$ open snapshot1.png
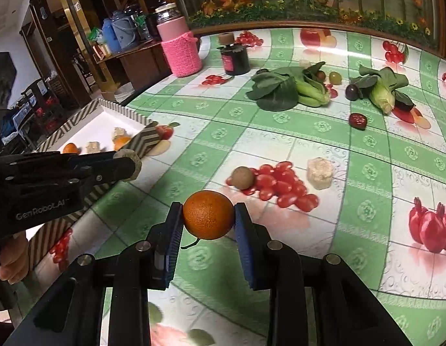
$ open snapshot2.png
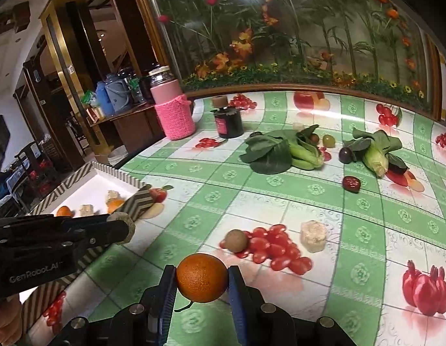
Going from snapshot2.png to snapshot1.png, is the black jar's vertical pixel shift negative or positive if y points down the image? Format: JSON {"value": "negative"}
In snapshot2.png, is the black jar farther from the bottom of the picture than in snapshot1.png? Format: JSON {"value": "no"}
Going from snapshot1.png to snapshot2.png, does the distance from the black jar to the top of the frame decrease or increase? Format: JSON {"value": "increase"}
